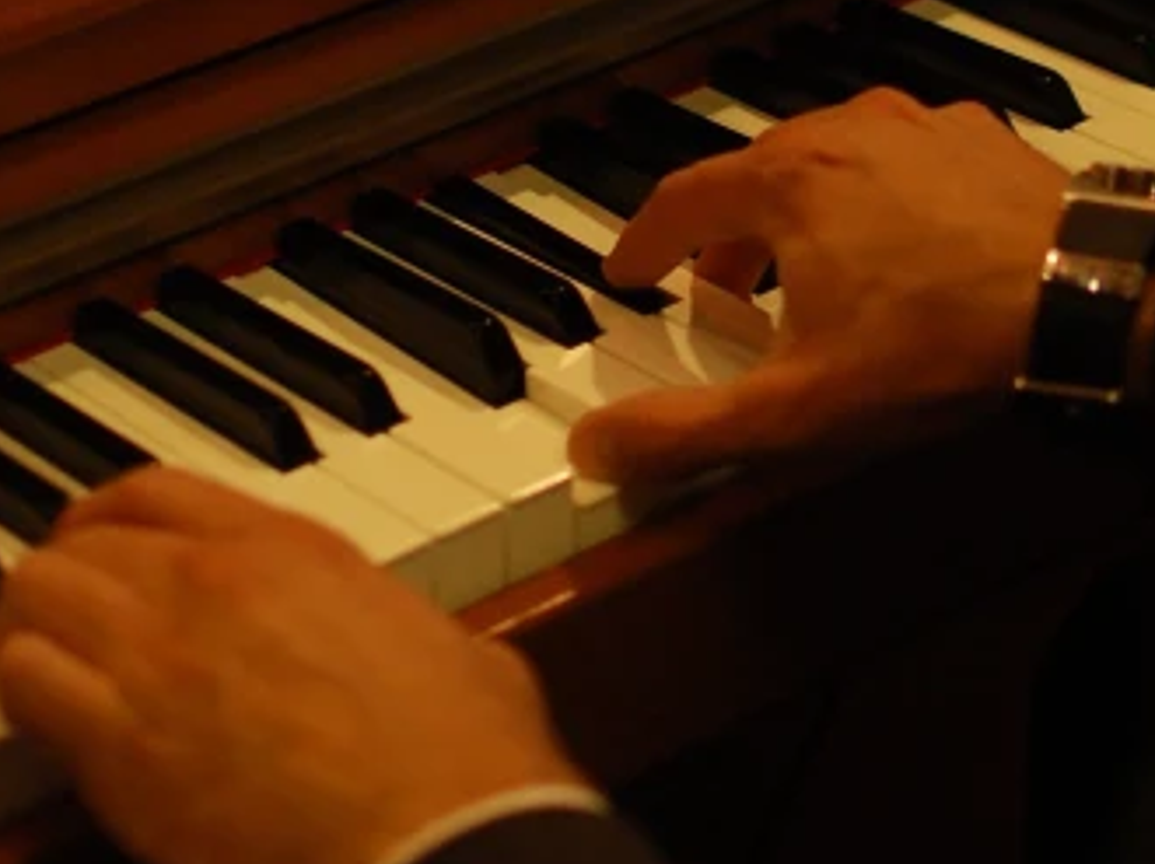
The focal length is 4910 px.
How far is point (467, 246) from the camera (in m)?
1.42
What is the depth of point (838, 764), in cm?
189.9
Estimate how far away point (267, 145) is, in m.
1.43
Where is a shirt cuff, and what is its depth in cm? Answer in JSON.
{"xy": [470, 827], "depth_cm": 113.5}
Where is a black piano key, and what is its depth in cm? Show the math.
Position in the image: (404, 309)
Edge pixels: (278, 232), (523, 386)
Apparent span = √((523 − 278)² + (386 − 232)²) = 289 px
True span ≈ 8.1 cm
Distance from the camera = focal length × true span / apparent span = 4910 × 8.1 / 289 = 137.6 cm
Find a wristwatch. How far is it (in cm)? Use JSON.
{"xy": [1111, 278], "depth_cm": 131.7}
